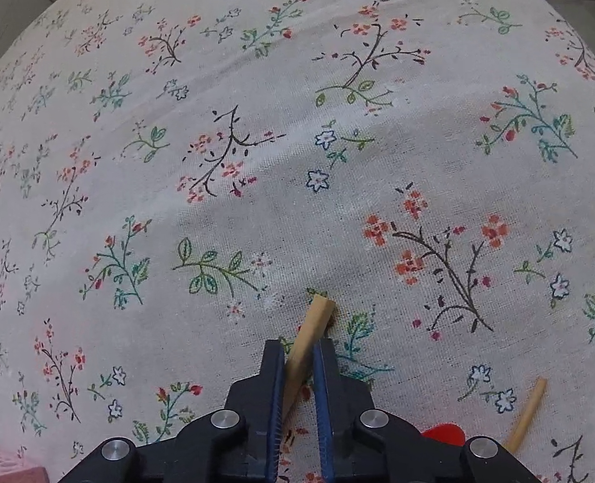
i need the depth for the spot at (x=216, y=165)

15.6 centimeters or so.

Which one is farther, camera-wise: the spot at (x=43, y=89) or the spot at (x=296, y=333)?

The spot at (x=43, y=89), I'd say.

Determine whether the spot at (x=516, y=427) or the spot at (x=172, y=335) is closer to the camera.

The spot at (x=516, y=427) is nearer the lens.

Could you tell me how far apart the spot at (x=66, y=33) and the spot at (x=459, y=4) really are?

Around 34.1 centimeters, point to point.

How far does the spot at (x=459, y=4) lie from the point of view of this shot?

It's 14.4 centimeters away.

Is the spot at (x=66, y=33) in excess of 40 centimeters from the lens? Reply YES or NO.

NO

